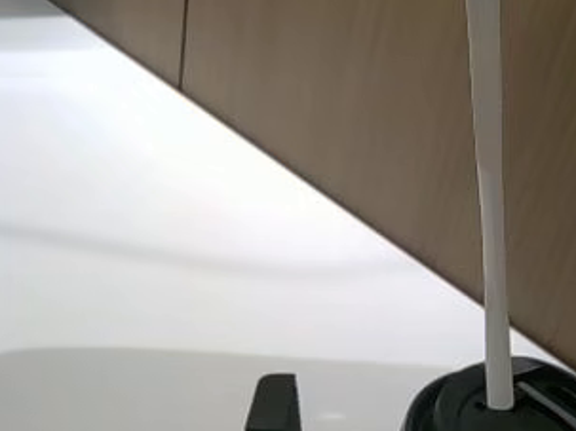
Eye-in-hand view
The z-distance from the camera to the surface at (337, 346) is 456 mm.
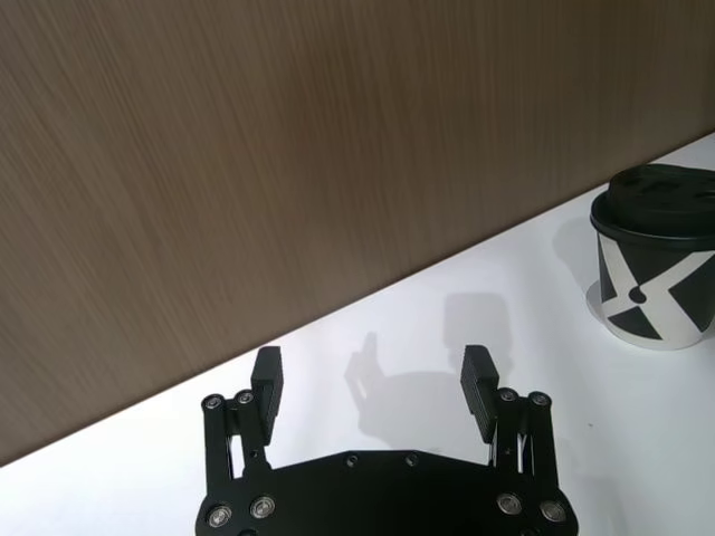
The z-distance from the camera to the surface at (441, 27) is 367 mm.
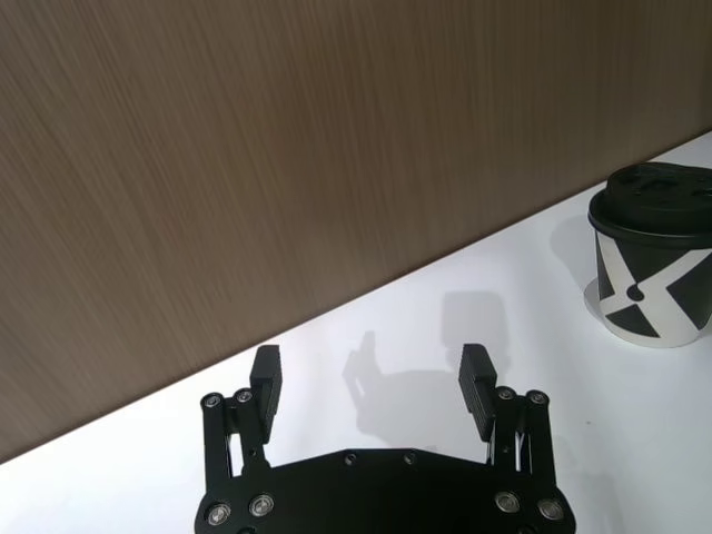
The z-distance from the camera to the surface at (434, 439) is 261 mm.
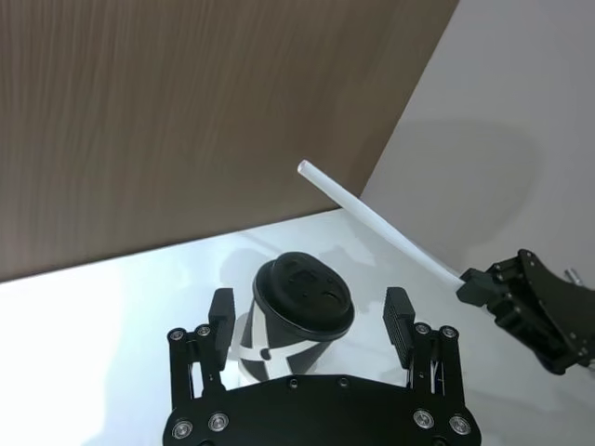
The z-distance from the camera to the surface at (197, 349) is 144 mm.
